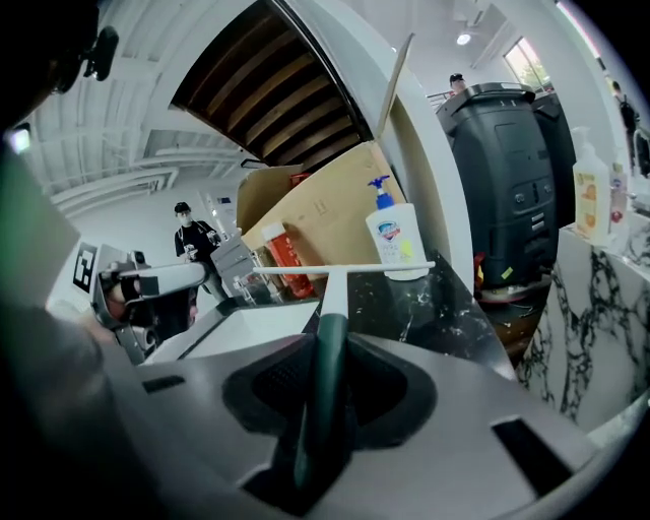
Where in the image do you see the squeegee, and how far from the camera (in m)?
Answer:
(333, 295), 0.13 m
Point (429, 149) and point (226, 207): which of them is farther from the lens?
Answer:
point (226, 207)
